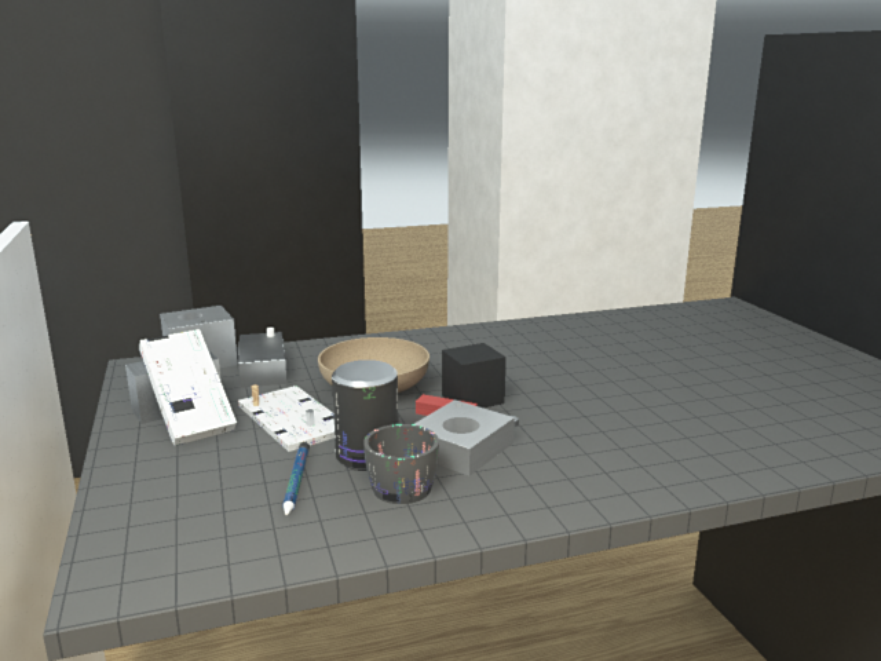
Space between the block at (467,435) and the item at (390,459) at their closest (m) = 0.027
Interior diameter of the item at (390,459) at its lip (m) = 0.071
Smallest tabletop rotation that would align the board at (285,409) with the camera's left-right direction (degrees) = 55
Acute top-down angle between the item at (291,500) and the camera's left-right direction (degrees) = 88
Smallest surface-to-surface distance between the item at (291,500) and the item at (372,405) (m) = 0.032
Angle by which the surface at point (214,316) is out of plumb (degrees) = 88
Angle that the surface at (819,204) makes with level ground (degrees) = 90
